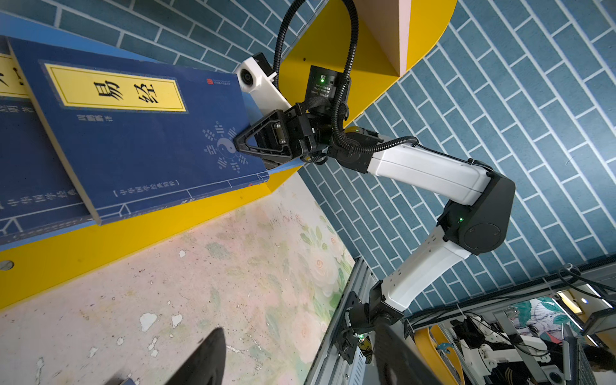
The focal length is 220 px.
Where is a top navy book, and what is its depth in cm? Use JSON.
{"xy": [140, 140], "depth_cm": 18.3}
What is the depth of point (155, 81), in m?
0.203
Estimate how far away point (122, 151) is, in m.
0.172
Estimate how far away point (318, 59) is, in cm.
46.7
